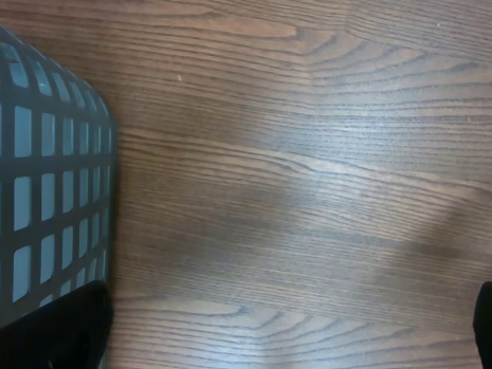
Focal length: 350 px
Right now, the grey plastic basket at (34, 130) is 167 millimetres from the gripper tips.
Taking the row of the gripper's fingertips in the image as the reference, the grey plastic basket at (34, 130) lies above it.
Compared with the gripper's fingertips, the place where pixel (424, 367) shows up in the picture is lower.
